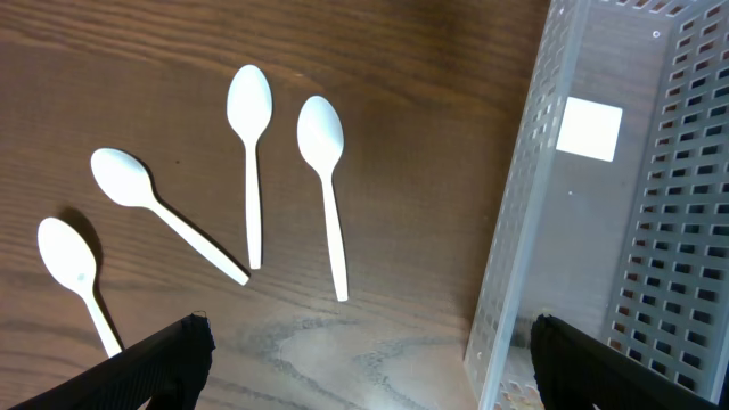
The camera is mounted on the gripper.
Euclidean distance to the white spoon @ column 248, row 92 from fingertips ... 0.26 meters
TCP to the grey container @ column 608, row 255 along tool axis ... 0.18 meters
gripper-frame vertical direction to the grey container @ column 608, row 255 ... down
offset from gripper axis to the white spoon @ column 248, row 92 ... 0.10 meters to the left and 0.02 meters up
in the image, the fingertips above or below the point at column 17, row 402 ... above
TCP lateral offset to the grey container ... 0.20 meters to the right
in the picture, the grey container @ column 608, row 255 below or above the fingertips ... above
